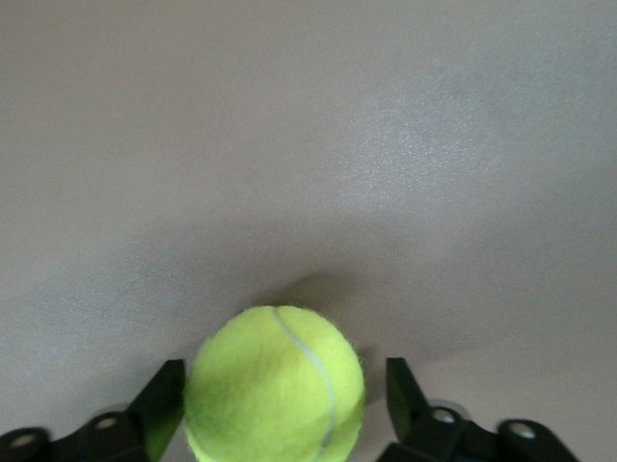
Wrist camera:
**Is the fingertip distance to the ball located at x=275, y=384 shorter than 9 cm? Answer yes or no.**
Yes.

